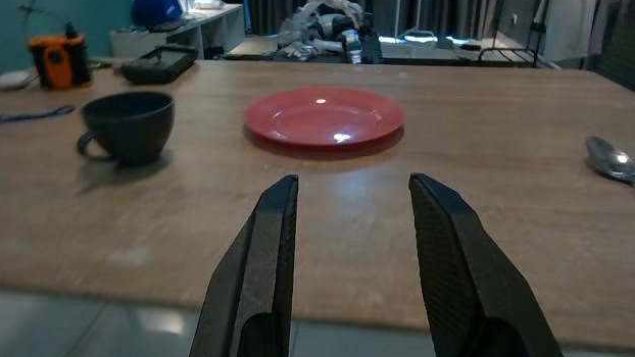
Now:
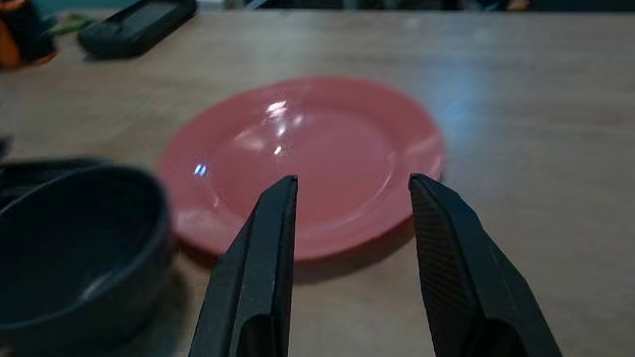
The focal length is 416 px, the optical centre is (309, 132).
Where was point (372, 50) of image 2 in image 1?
[334, 81]
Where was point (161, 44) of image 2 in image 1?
[180, 77]
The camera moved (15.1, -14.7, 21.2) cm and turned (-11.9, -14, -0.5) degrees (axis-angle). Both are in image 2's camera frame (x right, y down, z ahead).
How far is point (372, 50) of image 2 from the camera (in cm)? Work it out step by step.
Same point in image 1: (334, 81)
Lens distortion: small
Without the rotation = (334, 81) rotated by (11.9, 14, 0.5) degrees = (445, -15)
Shift in x = 445 - 372 = 73 px
Pixels from centre = 445 - 309 = 136 px
Depth = (focal length × move right - pixels from centre × move ahead) / shift = (416 × 15.1 - 136 × 21.2) / 73 = (6281.6 - 2883.2) / 73 = 3398.4 / 73 = 46.6 cm
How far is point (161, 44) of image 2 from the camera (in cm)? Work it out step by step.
Same point in image 1: (180, 77)
Lens distortion: small
Without the rotation = (180, 77) rotated by (11.9, 14, 0.5) degrees = (283, -11)
Shift in x = 283 - 161 = 122 px
Pixels from centre = 283 - 309 = -26 px
Depth = (focal length × move right - pixels from centre × move ahead) / shift = (416 × 15.1 - (-26) × 21.2) / 122 = (6281.6 - (-551.2)) / 122 = 6832.8 / 122 = 56.0 cm
